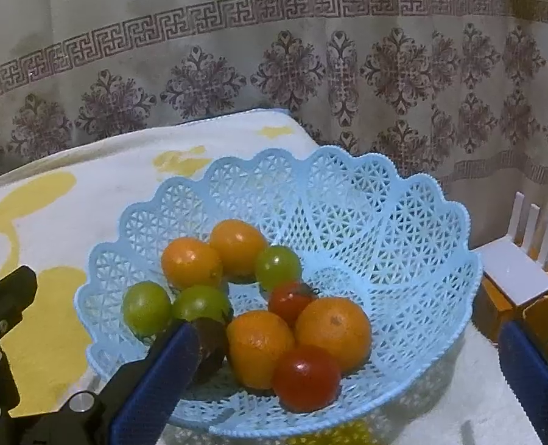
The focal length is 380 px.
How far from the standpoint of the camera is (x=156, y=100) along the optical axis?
59.9 cm

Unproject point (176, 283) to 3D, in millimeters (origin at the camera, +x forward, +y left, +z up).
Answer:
(222, 61, -37)

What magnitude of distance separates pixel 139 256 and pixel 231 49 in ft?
1.489

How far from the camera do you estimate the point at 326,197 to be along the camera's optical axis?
273mm

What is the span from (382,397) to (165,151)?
1.316ft

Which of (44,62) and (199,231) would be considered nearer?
(199,231)

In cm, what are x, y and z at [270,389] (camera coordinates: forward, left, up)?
(17.0, 0.4, -8.1)

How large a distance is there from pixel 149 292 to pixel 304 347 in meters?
0.089

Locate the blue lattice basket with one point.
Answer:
(350, 210)

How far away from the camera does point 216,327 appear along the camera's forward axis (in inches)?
6.54

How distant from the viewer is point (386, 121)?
616 millimetres

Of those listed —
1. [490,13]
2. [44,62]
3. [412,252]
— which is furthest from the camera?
[490,13]

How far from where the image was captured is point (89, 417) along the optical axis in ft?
0.220

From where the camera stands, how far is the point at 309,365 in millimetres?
146

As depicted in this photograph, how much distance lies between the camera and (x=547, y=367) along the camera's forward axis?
0.221 feet

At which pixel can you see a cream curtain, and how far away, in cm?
(228, 3), 52.3 cm

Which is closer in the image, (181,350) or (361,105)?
(181,350)

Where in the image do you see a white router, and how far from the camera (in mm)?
(523, 264), 792 mm

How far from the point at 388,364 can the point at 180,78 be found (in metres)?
0.568

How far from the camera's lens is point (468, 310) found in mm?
130
